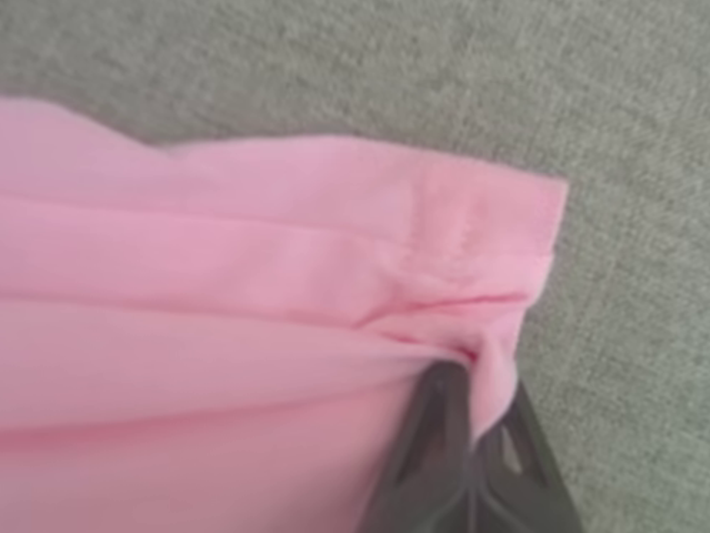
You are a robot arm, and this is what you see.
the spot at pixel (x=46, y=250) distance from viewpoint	89 millimetres
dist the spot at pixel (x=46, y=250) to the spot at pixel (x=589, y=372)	72 millimetres
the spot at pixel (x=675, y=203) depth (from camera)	101 millimetres
